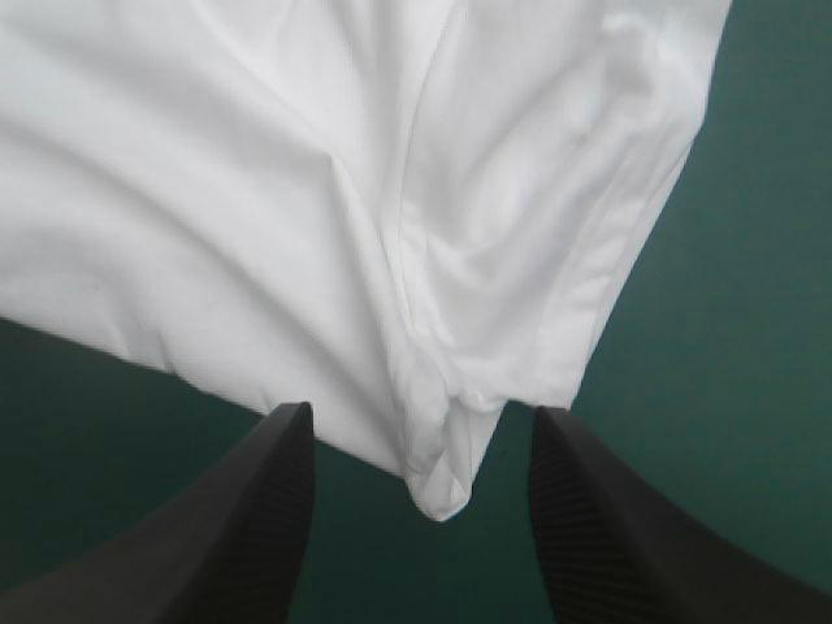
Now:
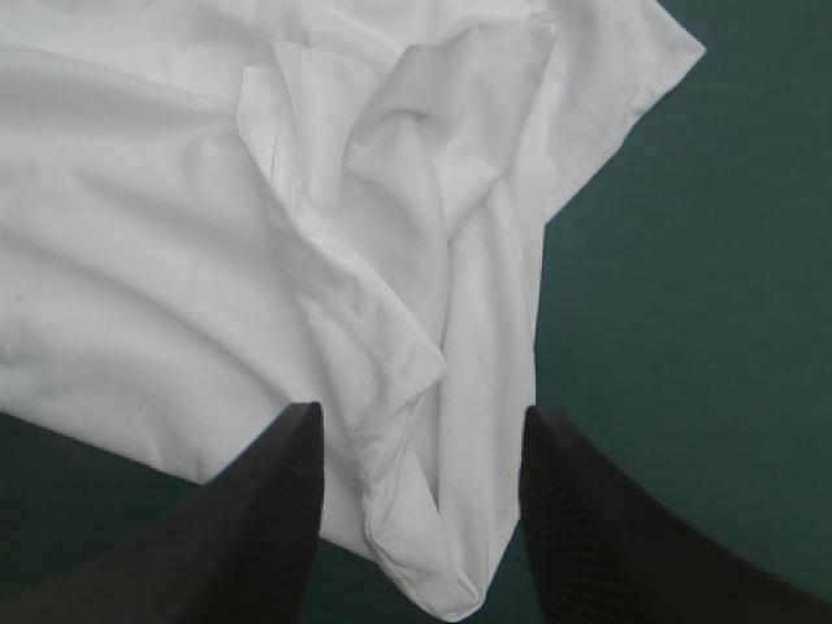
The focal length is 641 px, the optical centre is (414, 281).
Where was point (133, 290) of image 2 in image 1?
[72, 163]
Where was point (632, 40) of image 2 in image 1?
out of view
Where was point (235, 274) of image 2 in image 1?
[183, 141]
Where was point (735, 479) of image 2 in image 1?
[754, 353]
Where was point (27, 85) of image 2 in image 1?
out of view
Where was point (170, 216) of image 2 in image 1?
[108, 77]
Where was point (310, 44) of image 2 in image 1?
out of view
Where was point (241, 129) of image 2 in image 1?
out of view
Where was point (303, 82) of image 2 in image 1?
out of view
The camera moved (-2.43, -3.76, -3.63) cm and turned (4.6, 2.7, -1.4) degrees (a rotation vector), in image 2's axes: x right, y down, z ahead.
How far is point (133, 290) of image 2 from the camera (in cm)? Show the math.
Match in image 1: (72, 163)
Lens distortion: small
With the camera's turn undone = (72, 163) rotated by (-4.6, -2.7, 1.4) degrees = (39, 204)
Parallax in x = 39 - 133 = -94 px
Pixels from centre = 39 - 414 = -375 px
Depth = (focal length * move right - pixels from centre * move ahead) / parallax = (641 * (-2.43) - (-375) * (-3.63)) / (-94) = (-1557.63 - 1361.25) / (-94) = -2918.88 / (-94) = 31.1 cm
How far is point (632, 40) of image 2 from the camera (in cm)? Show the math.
Match in image 1: out of view, so can't triangulate
Depth by eye ~ 30.3 cm
